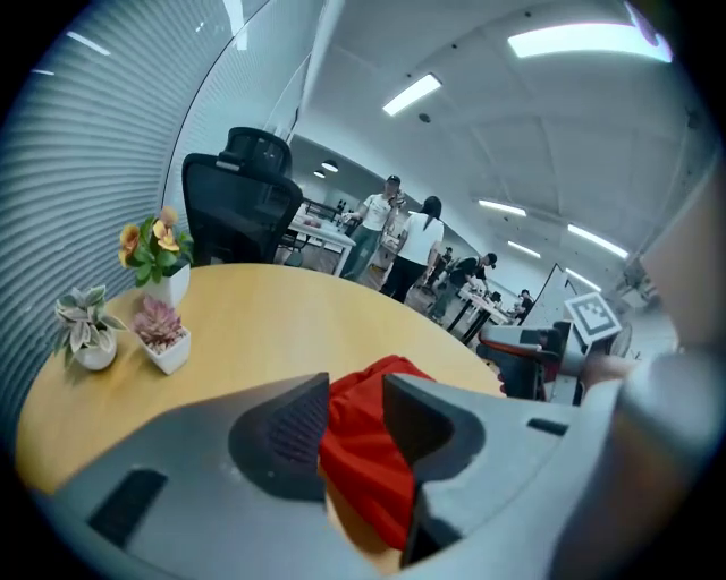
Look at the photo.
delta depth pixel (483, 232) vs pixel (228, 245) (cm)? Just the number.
432.9
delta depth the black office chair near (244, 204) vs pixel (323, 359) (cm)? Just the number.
23.1
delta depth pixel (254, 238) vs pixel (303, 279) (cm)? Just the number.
8.0
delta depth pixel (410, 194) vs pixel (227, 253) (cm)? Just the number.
328.5
